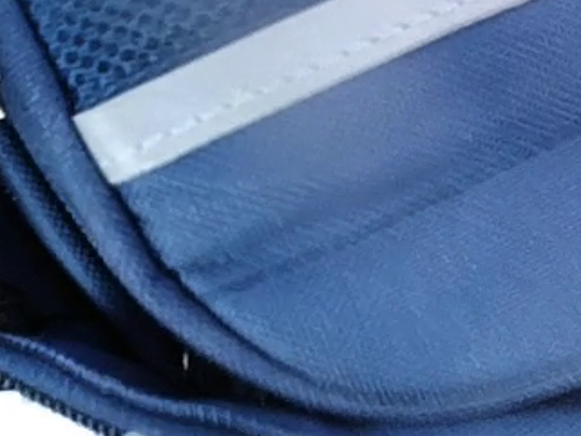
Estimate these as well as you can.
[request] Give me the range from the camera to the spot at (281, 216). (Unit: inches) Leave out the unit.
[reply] 3.0
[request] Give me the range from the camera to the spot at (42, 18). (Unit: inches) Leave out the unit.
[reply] 2.7
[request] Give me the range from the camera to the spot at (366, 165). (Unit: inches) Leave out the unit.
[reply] 3.2
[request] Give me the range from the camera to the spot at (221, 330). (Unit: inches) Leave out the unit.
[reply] 3.1
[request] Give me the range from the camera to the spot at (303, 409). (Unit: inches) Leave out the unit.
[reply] 3.2
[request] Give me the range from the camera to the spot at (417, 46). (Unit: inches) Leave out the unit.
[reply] 3.1
